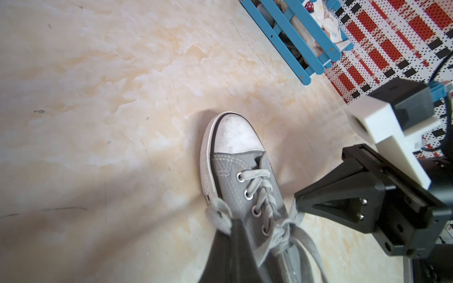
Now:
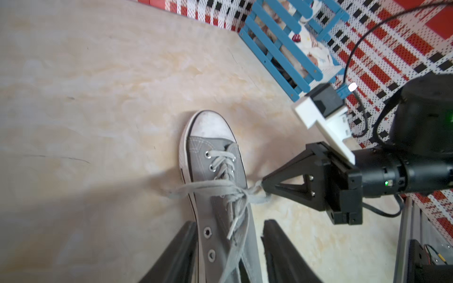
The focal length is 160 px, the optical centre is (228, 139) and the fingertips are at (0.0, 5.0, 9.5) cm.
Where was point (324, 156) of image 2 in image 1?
[380, 173]
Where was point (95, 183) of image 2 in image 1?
[102, 236]
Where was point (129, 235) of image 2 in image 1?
out of view
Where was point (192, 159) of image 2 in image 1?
[222, 185]
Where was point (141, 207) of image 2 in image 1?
[167, 256]
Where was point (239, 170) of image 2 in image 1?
[275, 187]
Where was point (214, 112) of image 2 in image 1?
[236, 114]
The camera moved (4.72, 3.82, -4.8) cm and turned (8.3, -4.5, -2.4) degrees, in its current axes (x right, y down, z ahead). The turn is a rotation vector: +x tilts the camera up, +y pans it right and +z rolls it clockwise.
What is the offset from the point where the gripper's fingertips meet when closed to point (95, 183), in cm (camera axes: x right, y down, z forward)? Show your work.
In image 1: (102, 236)
Lens distortion: small
Corrected for the turn = (102, 236) rotated by (-8.3, 4.5, 2.4) degrees = (106, 258)
Shift in y = 258 − 183 = 75 px
Pixels from centre = 258 − 139 = 119 px
Depth = (focal length × move down − pixels from centre × move ahead) / shift = (160 × 3.82 − 119 × (-4.8)) / 75 = (611.2 − (-571.2)) / 75 = 1182.4 / 75 = 15.8 cm
Right of the camera ≈ -13.3 cm
Down from the camera ≈ 4.0 cm
From the fingertips = (right, down, depth) − fingertips = (-13.3, 4.0, 15.8) − (0.0, 5.0, 9.5) = (-13.3, -1.0, 6.3) cm
Would the fingertips close on that exact spot? no
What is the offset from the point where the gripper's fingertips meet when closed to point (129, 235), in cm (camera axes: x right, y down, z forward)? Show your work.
In image 1: out of view, so can't triangulate
Depth ≈ 15.2 cm
Right of the camera ≈ -9.5 cm
Down from the camera ≈ 8.6 cm
From the fingertips = (right, down, depth) − fingertips = (-9.5, 8.6, 15.2) − (0.0, 5.0, 9.5) = (-9.5, 3.6, 5.7) cm
Would the fingertips close on that exact spot? no
